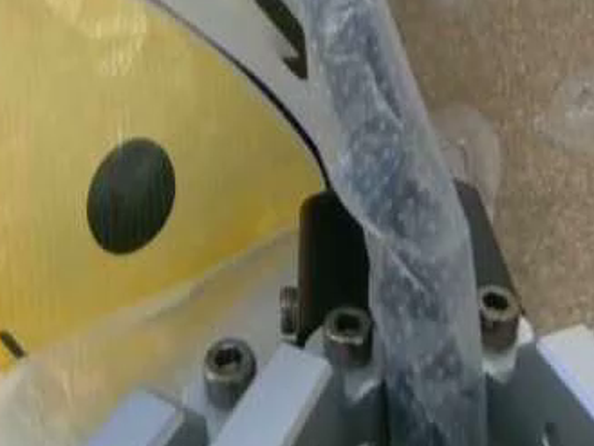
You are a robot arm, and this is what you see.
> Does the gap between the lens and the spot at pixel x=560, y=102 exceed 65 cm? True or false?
false
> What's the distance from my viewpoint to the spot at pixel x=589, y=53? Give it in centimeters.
The spot at pixel x=589, y=53 sits about 39.4 cm away.
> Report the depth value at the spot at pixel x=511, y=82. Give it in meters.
Close to 0.419 m.
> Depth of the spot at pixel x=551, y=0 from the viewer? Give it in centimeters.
41.0 cm, roughly.
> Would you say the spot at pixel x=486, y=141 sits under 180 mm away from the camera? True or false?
false
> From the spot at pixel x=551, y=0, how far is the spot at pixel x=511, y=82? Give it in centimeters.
About 5.2 cm apart.
